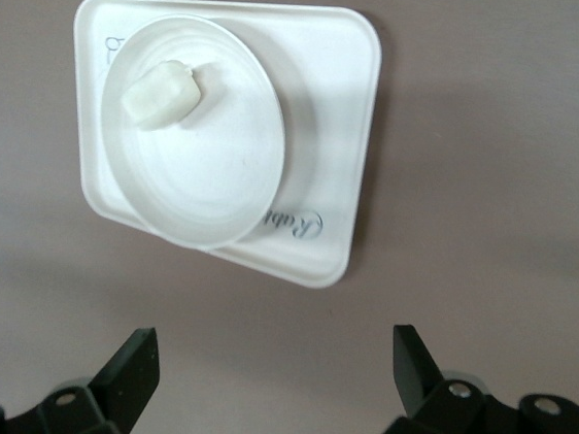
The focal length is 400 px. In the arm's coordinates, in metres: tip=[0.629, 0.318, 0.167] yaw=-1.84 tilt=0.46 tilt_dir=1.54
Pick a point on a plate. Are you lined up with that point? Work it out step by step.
Plate: pixel (208, 162)
Going straight down, the gripper lands at: (380, 220)
Offset right in the image ≈ -0.157 m
Offset up in the image ≈ 0.039 m
Image right, in the arm's axes = (cos(yaw), sin(yaw)) = (cos(-1.84), sin(-1.84)) = (-0.266, -0.964)
Image up, in the arm's axes = (-sin(yaw), cos(yaw)) = (0.964, -0.266)
Move = offset right * image right + offset up * image up = -0.157 * (-0.266, -0.964) + 0.039 * (0.964, -0.266) = (0.079, 0.141) m
Target = tip + move = (0.629, 0.318) + (0.079, 0.141) = (0.708, 0.459) m
Length of the move = sqrt(0.079^2 + 0.141^2) = 0.162 m
Lined up (within 0.02 m)? 0.162 >= 0.02, so no
